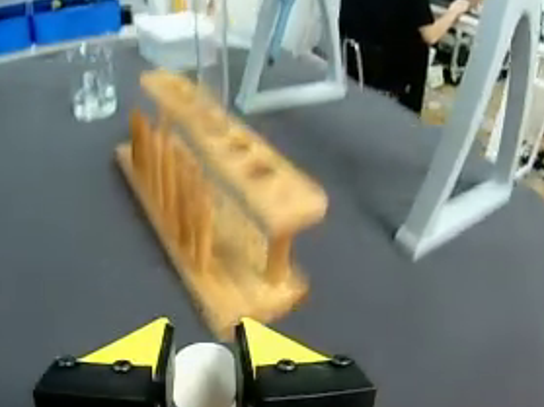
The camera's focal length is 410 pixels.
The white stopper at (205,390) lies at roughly 0.093 m from the camera.
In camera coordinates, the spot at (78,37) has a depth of 1.616 m.
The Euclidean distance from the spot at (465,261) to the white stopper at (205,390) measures 0.286 m.
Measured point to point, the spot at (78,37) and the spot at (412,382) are 1.894 m apart.
